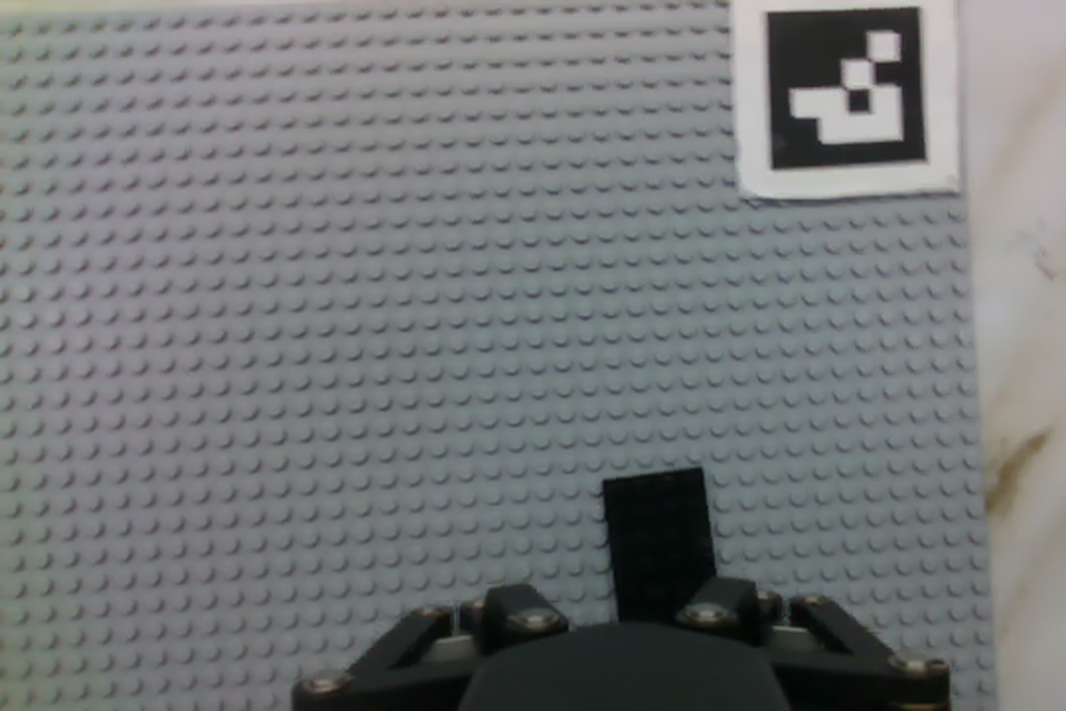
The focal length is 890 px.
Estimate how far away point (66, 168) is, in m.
0.272
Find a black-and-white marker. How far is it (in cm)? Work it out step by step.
Position in the image: (843, 62)
Edge pixels: (735, 99), (958, 99)
Size in the image = 958 - 735 = 223 px
Actual size ≈ 7.1 cm
Distance = focal length · actual size / size in the image = 890 · 7.1 / 223 = 28.3 cm
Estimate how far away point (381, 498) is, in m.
0.275
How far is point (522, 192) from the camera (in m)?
0.278
